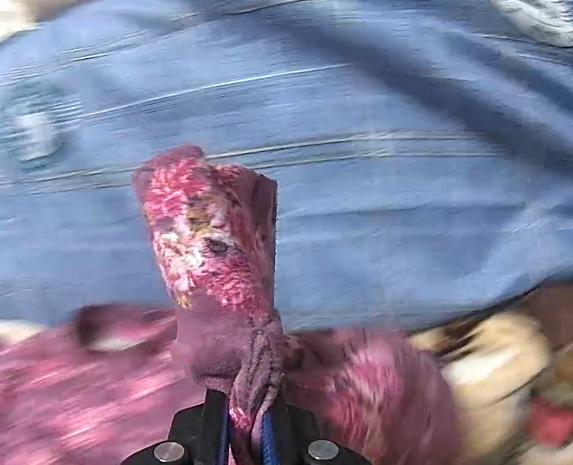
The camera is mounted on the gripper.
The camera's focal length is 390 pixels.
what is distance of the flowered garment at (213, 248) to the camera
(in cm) Roughly 12.2 cm.
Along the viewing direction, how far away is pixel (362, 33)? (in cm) Roughly 31.6 cm.
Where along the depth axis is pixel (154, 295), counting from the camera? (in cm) Roughly 40.5 cm.
